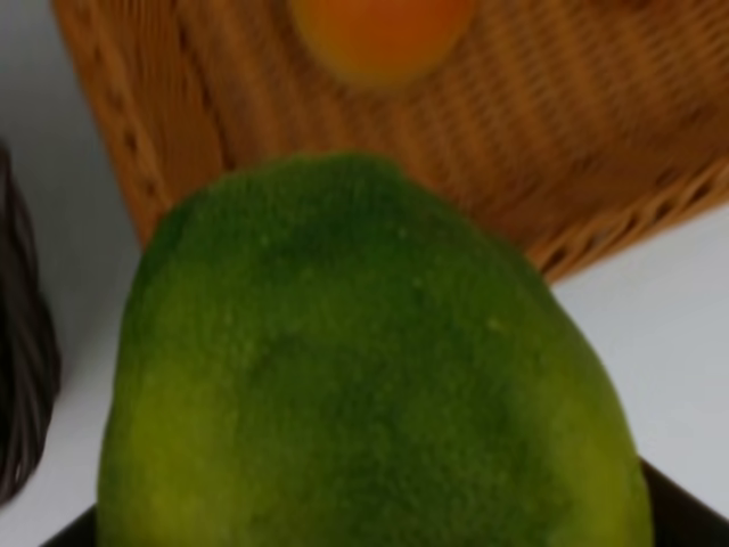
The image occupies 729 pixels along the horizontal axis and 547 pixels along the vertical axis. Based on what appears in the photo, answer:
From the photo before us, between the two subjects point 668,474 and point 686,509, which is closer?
point 686,509

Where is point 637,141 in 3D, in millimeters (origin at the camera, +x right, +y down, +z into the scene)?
(104, -53, 272)

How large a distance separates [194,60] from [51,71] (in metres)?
0.056

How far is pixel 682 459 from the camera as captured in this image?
0.279 metres

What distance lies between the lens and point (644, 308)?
11.20 inches

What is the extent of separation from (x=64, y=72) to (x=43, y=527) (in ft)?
0.549

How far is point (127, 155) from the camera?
0.204 metres

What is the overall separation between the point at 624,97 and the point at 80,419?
0.240 m

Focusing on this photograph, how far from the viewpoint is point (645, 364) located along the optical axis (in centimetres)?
28.2

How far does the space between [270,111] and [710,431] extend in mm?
217

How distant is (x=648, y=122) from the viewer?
0.275m

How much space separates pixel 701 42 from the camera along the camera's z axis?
280mm

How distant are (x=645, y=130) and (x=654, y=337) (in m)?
0.083

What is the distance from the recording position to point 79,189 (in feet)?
0.859

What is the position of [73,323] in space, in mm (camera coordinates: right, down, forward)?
(-109, 17, 256)

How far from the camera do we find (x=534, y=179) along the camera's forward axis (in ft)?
0.882

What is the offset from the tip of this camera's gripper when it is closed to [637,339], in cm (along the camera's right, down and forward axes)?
(10.5, -0.5, 15.9)

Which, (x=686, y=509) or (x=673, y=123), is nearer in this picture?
(x=686, y=509)

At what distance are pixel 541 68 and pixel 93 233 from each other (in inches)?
7.22

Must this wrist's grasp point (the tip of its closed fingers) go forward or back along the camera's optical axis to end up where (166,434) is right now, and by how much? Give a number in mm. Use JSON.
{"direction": "back", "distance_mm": 49}

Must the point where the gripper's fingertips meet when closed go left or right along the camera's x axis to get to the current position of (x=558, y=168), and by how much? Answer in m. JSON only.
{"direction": "right", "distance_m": 0.070}

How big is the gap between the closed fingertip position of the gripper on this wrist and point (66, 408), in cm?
17.2

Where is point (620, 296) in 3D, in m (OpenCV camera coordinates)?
(0.102, 0.008, 0.283)

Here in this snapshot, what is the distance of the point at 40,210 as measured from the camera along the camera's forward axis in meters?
0.259
